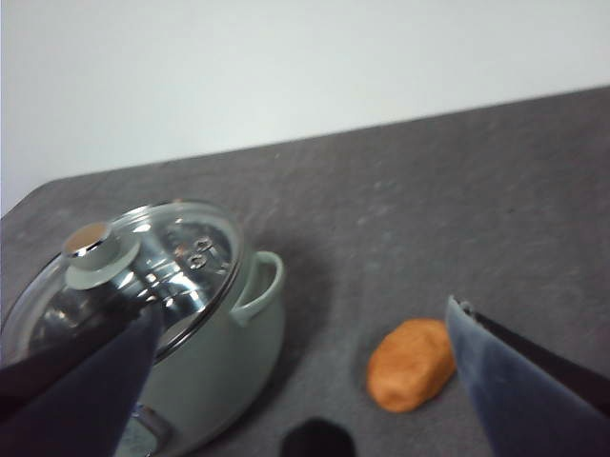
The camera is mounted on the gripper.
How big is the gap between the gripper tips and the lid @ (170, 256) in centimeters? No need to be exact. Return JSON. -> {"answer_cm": 38}
